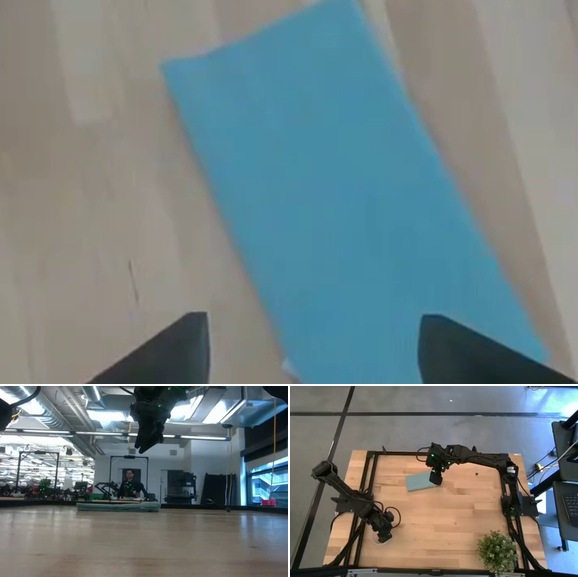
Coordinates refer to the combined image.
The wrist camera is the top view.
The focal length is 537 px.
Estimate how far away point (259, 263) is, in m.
0.270
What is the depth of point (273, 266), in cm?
26.9
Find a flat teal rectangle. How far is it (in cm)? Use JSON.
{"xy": [342, 215], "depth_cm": 27.5}
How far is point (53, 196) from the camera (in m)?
0.301
